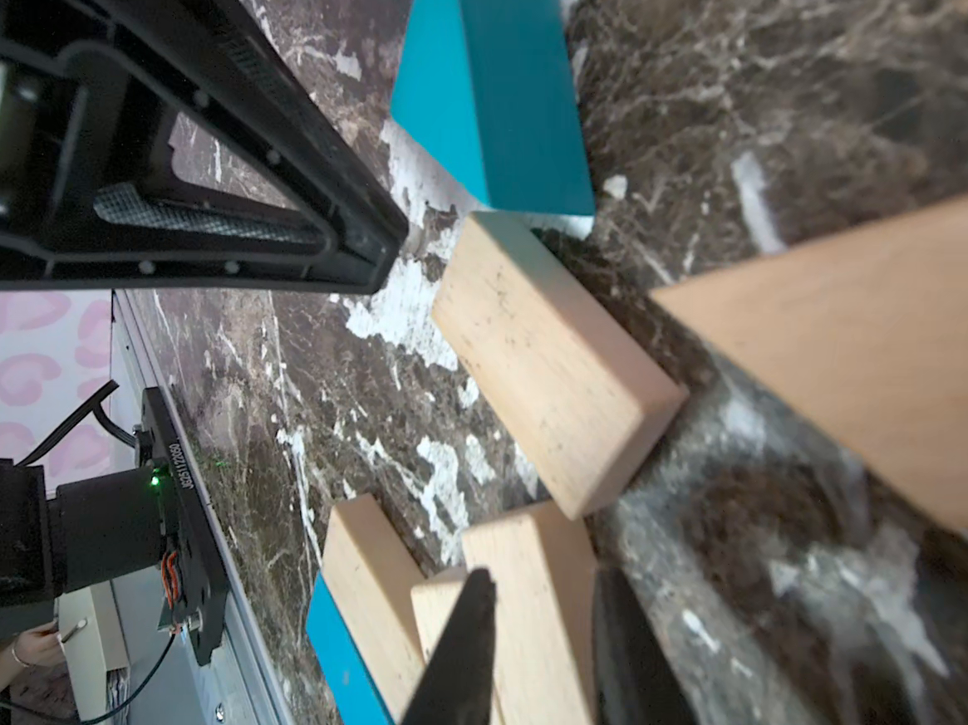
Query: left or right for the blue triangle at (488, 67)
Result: left
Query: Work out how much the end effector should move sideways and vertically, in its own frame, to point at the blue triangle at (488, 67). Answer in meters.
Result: left: 0.01 m; up: 0.08 m
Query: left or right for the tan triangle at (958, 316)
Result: right
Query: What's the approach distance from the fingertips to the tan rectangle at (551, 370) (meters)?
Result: 0.03 m
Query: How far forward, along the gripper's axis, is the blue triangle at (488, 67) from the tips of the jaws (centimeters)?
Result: 5 cm
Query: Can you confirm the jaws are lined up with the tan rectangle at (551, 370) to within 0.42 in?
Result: nope
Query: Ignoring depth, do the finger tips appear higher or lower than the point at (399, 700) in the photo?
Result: higher
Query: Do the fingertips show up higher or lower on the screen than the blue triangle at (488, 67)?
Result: lower
